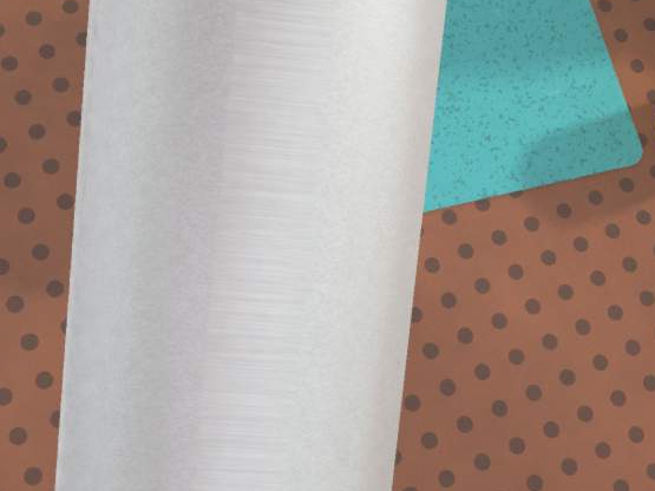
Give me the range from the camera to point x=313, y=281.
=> 20.7 cm
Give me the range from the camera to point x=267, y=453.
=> 21.0 cm
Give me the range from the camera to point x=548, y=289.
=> 71.6 cm
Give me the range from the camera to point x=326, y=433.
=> 21.5 cm
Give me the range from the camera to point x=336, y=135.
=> 20.5 cm
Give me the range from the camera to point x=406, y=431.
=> 67.6 cm
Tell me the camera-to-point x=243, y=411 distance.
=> 20.8 cm
